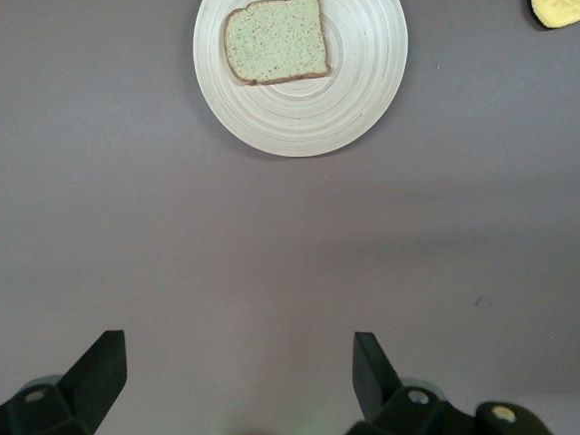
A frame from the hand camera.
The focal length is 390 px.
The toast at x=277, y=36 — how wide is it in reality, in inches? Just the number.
5.6
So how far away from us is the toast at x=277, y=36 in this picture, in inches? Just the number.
21.4
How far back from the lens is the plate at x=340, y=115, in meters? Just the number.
0.572
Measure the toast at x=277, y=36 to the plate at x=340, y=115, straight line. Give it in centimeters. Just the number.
14.5
